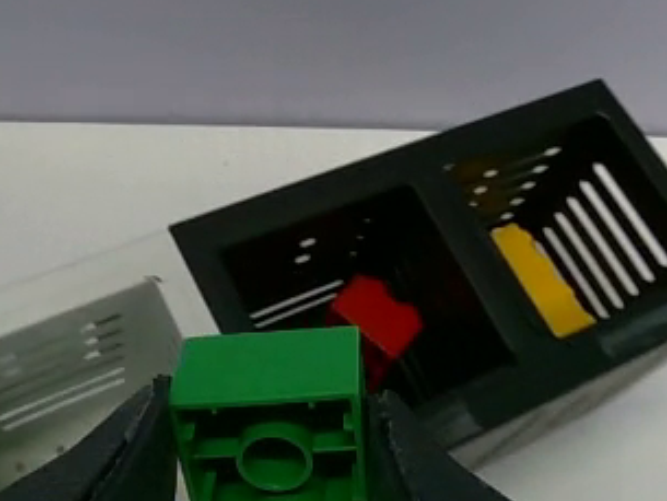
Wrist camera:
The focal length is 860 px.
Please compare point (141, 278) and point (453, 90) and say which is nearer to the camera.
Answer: Point (141, 278).
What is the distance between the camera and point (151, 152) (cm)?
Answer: 45.1 cm.
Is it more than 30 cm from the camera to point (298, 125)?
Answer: Yes.
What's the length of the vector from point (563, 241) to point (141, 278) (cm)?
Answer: 20.4 cm.
